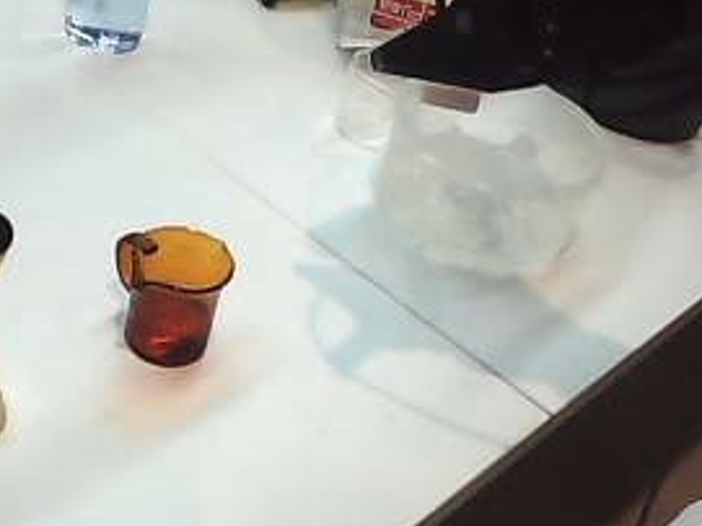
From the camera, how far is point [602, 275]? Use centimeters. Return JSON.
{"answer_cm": 86.0}
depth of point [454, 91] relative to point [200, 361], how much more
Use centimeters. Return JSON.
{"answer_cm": 24.3}
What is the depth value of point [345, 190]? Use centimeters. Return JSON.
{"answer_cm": 86.2}
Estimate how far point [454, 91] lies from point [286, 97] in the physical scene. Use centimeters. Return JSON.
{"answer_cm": 13.1}
